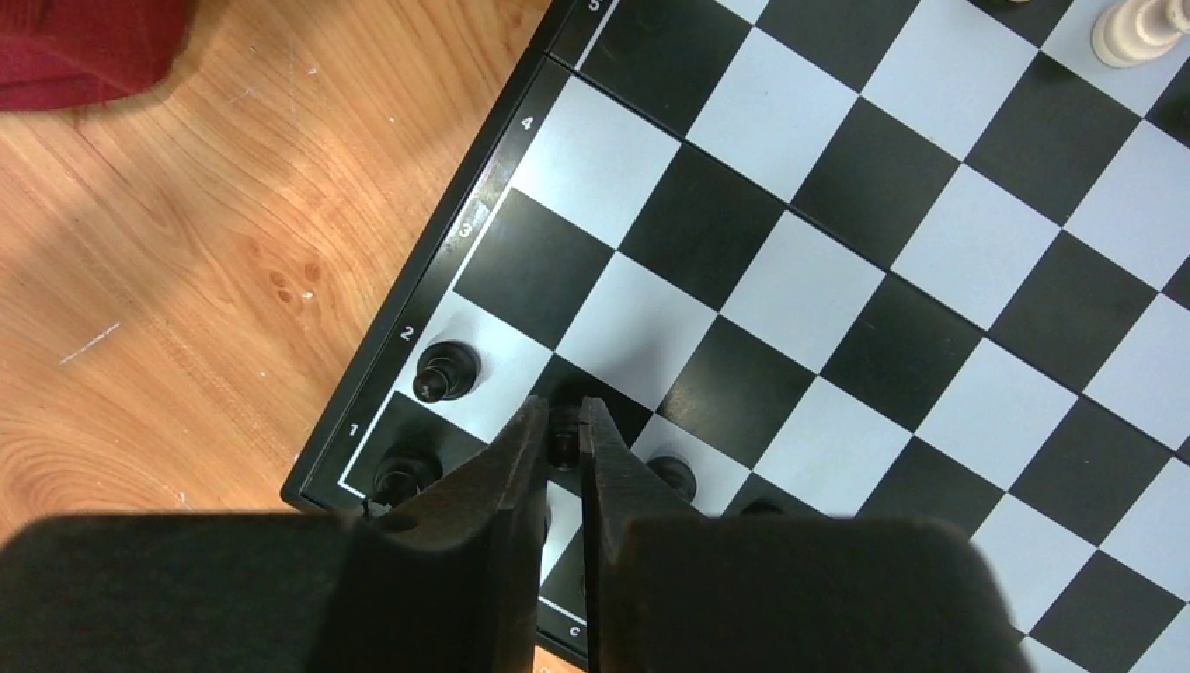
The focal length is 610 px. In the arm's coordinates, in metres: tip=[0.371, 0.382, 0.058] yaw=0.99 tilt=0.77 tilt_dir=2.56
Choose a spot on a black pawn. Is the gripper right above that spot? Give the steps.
Black pawn: pixel (448, 363)
Going straight down, the gripper lands at: (566, 409)
Gap right in the picture ≈ -0.031 m
Gap up in the picture ≈ 0.011 m
Picture right, in the arm's axes = (cos(yaw), sin(yaw)) = (cos(0.99), sin(0.99)) = (0.549, 0.836)
Picture up, in the arm's axes = (-sin(yaw), cos(yaw)) = (-0.836, 0.549)
Move = gap right × picture right + gap up × picture up = -0.031 × (0.549, 0.836) + 0.011 × (-0.836, 0.549) = (-0.026, -0.020) m
Goal = tip + move = (0.371, 0.382) + (-0.026, -0.020) = (0.345, 0.362) m
Length of the move = √((-0.026)² + (-0.020)²) = 0.033 m
Lined up (within 0.02 m)? 0.033 ≥ 0.02, so no
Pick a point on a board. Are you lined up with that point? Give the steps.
Board: pixel (807, 230)
Going straight down, the gripper lands at: (566, 409)
Gap right in the picture ≈ 0.063 m
Gap up in the picture ≈ 0.045 m
Picture right, in the arm's axes = (cos(yaw), sin(yaw)) = (cos(0.99), sin(0.99)) = (0.549, 0.836)
Picture up, in the arm's axes = (-sin(yaw), cos(yaw)) = (-0.836, 0.549)
Move = gap right × picture right + gap up × picture up = 0.063 × (0.549, 0.836) + 0.045 × (-0.836, 0.549) = (-0.003, 0.077) m
Goal = tip + move = (0.371, 0.382) + (-0.003, 0.077) = (0.368, 0.459) m
Length of the move = √((-0.003)² + 0.077²) = 0.077 m
Lined up (within 0.02 m)? 0.077 ≥ 0.02, so no
